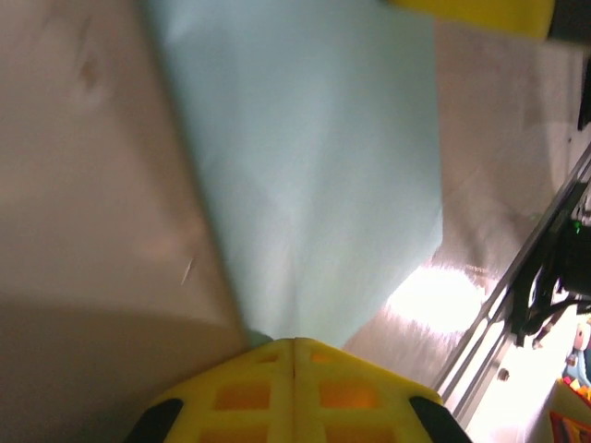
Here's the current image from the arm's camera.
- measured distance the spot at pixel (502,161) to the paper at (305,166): 0.153 meters
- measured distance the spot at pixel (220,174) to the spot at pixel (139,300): 0.027 meters
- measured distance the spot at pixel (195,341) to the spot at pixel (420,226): 0.095 meters
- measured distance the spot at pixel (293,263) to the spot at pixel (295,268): 0.002 meters
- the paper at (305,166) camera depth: 0.086 meters
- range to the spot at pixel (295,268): 0.091 meters
